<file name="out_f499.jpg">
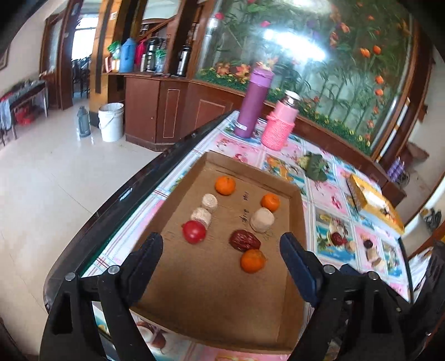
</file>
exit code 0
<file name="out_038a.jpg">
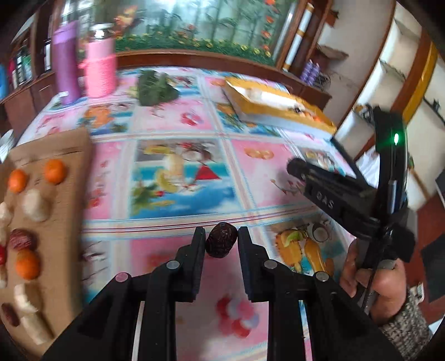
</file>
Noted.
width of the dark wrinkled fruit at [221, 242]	2 cm.
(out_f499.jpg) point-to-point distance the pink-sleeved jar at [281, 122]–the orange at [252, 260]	39 cm.
